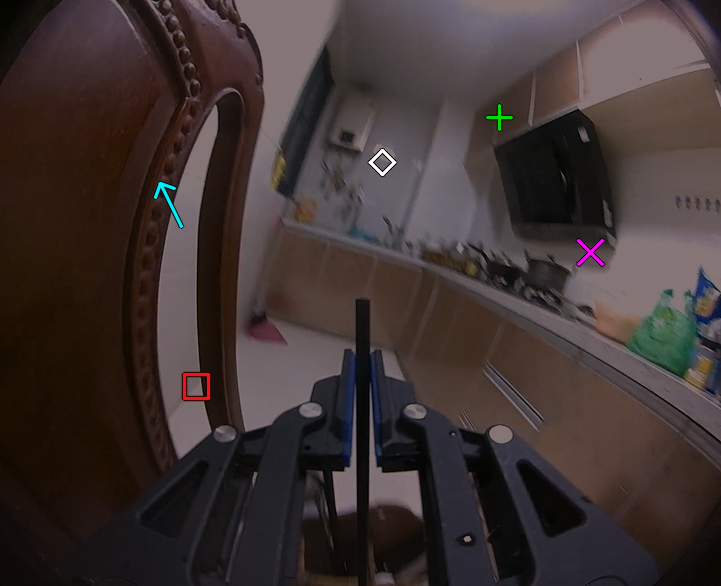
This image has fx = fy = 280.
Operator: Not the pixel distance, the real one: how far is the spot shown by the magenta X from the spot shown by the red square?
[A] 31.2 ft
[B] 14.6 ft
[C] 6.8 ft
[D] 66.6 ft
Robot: [C]
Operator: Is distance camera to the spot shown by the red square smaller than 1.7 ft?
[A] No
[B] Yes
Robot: [A]
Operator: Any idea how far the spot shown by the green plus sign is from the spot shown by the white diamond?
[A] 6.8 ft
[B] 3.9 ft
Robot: [B]
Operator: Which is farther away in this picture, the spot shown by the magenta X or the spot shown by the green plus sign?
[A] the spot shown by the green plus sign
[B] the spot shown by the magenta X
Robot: [A]
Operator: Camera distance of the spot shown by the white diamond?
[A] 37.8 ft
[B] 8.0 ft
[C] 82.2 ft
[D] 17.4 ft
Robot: [B]
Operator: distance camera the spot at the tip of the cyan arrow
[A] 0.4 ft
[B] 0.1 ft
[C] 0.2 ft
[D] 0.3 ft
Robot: [A]
